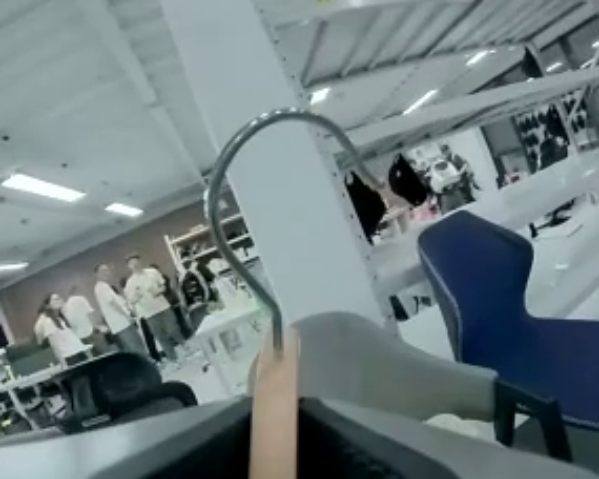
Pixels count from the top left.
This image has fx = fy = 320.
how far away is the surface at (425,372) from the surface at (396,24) Best guess: 1225 millimeters.
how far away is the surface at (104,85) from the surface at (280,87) Best guess: 2187 millimeters.
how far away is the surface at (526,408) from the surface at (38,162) Best guess: 3822 millimeters.
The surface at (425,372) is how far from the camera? Its depth is about 529 millimeters.
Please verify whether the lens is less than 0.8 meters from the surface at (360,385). yes
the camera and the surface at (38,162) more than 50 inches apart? yes
